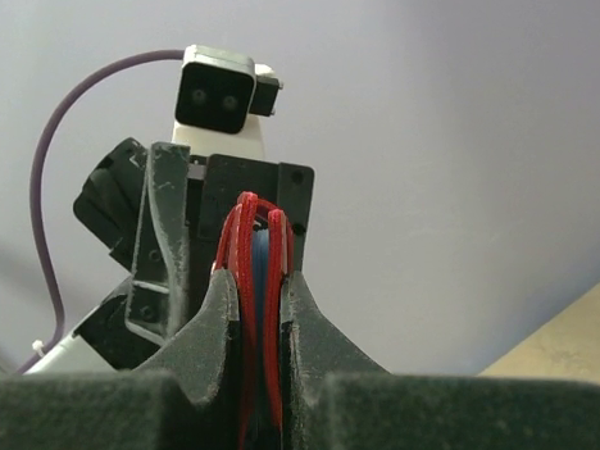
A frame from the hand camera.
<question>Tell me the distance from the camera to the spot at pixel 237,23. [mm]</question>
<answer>Around 648 millimeters.</answer>
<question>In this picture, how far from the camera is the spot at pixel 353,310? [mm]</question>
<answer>Around 730 millimeters.</answer>
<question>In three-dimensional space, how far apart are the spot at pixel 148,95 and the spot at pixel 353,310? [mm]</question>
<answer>Around 411 millimeters.</answer>
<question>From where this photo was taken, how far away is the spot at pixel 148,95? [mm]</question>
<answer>Around 652 millimeters.</answer>
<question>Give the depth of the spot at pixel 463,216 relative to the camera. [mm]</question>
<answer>Around 713 millimeters.</answer>
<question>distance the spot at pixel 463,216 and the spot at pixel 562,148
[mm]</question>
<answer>Around 159 millimeters.</answer>
